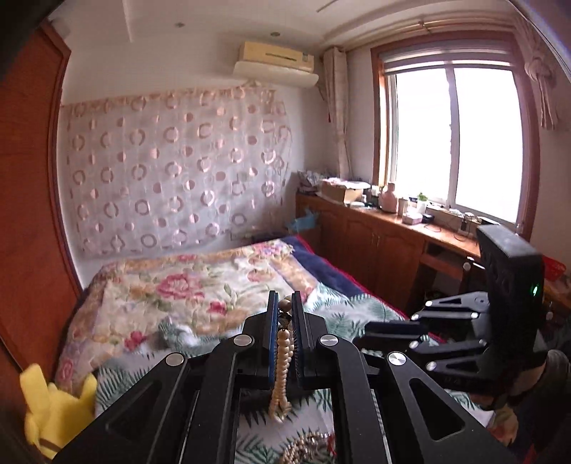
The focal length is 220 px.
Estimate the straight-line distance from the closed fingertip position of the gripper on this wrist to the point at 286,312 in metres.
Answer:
0.010

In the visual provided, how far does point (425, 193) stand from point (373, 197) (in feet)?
1.643

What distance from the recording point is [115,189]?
1485 mm

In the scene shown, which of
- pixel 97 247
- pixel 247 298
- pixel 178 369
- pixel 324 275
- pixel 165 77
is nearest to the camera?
pixel 178 369

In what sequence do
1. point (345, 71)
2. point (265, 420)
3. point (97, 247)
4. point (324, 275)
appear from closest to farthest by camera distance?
point (265, 420) → point (324, 275) → point (97, 247) → point (345, 71)

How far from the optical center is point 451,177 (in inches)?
51.54

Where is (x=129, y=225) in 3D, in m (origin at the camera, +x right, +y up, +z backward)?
(-1.441, 0.160, -1.652)

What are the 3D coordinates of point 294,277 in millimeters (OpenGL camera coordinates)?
(50, -189, -1185)

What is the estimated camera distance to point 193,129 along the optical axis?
166.4cm

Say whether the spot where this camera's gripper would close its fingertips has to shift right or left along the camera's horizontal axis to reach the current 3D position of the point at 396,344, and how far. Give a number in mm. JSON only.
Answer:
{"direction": "right", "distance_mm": 92}

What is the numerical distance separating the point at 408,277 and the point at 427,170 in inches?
38.16

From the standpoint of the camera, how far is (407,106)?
1.509 meters

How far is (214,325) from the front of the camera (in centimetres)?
80.3

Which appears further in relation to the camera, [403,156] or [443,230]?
[403,156]

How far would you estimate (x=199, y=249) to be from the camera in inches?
81.90

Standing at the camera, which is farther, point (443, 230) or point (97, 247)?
point (97, 247)

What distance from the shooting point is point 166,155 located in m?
1.632

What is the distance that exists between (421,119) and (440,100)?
28.2 centimetres

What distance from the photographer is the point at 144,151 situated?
1.512 metres

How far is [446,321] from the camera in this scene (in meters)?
0.151

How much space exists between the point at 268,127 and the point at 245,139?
275 mm

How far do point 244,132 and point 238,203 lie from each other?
0.704 metres

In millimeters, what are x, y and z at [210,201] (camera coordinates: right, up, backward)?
(-711, 392, -1983)

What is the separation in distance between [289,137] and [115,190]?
1792mm

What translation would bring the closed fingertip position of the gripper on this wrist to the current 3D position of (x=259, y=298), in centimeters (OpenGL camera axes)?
(-11.9, -22.3, -87.3)

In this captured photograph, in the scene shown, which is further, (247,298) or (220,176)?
(220,176)

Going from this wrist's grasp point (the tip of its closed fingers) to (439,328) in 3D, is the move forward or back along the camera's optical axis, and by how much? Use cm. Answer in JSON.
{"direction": "forward", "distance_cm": 2.4}
